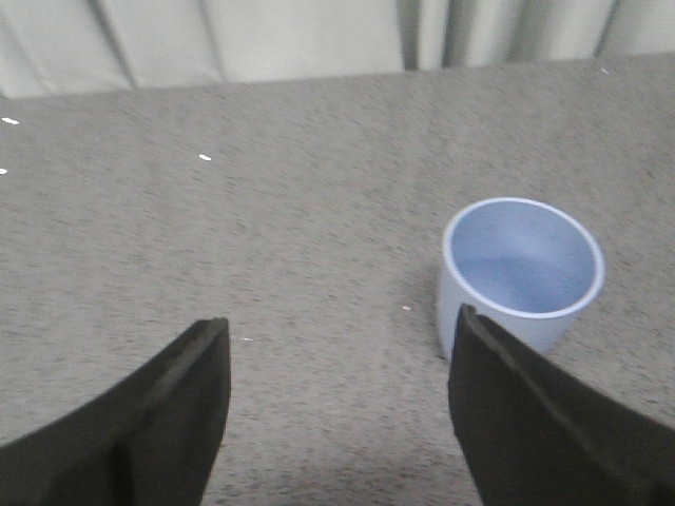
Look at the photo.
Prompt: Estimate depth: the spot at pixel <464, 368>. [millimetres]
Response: approx. 109 mm

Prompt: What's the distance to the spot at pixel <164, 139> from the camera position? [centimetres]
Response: approx. 49.7 cm

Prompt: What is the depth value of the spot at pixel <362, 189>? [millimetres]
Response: approx. 448 mm

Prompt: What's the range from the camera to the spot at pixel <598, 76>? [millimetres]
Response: approx. 548 mm

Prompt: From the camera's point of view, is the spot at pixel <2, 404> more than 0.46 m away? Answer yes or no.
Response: no

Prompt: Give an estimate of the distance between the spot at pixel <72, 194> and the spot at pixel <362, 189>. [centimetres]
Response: approx. 25.2 cm

